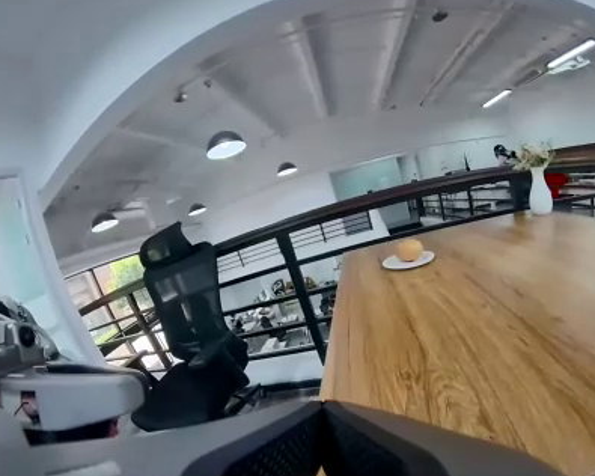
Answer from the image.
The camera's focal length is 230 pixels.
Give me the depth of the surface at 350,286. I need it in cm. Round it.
66

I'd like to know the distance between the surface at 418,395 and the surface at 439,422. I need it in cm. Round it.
5

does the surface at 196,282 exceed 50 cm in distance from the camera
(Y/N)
Y.

